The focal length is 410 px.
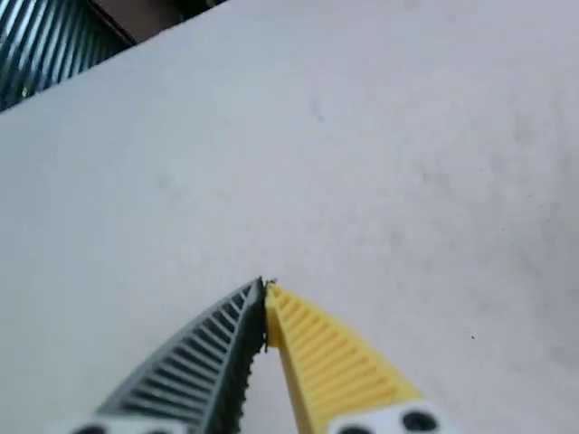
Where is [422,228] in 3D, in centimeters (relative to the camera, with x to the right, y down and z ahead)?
(7.8, 0.5, 24.2)

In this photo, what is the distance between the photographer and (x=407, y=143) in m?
0.28

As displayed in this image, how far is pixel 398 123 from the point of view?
29.2 cm

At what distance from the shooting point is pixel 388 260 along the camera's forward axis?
239 millimetres

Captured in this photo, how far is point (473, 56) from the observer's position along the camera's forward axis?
298 millimetres

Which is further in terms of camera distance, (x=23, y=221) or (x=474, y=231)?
(x=23, y=221)

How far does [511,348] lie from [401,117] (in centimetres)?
17.0

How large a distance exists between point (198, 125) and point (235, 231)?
0.14 m

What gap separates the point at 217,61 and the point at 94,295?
267mm

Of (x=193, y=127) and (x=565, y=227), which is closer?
(x=565, y=227)

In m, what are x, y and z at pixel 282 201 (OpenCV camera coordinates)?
(-0.006, -0.013, 0.297)

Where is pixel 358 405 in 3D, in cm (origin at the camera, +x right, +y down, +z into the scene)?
(1.4, 3.7, 8.2)

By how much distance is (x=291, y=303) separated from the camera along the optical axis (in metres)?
0.12

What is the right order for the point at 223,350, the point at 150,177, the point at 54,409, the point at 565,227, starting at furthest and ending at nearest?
the point at 150,177 > the point at 54,409 > the point at 565,227 > the point at 223,350

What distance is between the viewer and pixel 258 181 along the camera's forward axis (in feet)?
1.04

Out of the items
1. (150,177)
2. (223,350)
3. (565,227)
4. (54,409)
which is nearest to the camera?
(223,350)

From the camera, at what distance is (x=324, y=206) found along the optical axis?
0.916ft

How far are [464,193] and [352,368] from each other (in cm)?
18.2

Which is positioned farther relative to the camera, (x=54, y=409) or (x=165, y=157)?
(x=165, y=157)

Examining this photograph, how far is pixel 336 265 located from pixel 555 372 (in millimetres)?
120

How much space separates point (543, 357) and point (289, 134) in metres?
0.23

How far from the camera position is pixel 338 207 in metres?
0.27

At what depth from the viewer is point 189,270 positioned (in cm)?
29.8
